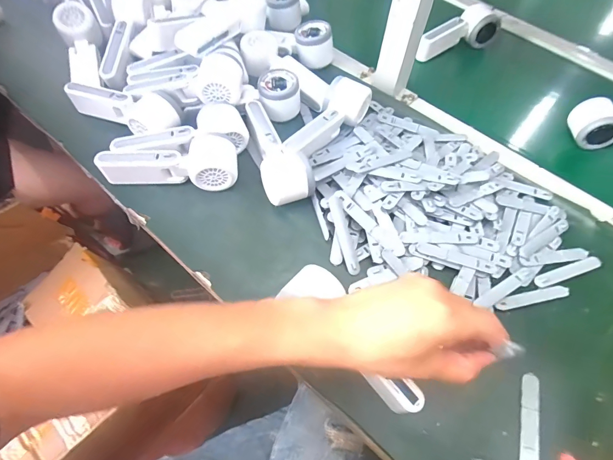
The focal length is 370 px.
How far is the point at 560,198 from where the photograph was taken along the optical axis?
1.638 feet

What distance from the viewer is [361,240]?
0.459 metres

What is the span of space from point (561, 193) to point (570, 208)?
0.035 metres

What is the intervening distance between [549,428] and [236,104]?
0.520 m

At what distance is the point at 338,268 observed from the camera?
0.441m

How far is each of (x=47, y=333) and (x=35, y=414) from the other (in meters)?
0.055

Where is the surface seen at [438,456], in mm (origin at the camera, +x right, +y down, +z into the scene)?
(125, 215, 351)

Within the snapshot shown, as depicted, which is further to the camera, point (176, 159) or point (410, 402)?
point (176, 159)

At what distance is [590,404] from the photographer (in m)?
0.381

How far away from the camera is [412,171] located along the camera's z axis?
0.477 meters

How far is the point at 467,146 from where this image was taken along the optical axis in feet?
1.750

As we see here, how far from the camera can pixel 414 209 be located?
463 mm

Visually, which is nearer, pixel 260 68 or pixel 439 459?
pixel 439 459

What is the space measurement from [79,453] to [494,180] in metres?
0.708

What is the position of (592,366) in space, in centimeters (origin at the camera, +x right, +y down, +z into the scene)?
(30.6, 14.7, 39.7)

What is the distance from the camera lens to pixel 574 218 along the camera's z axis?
484mm

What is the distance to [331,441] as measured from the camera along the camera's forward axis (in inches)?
17.06

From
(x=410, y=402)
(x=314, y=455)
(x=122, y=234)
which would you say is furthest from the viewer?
(x=122, y=234)

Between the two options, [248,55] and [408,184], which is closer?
[408,184]

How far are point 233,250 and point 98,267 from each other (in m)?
0.337

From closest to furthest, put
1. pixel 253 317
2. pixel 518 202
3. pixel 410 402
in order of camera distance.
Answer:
pixel 253 317 → pixel 410 402 → pixel 518 202

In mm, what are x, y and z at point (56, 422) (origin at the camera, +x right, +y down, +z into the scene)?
(-355, 273, 526)

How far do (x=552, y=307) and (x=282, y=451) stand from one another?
362 mm
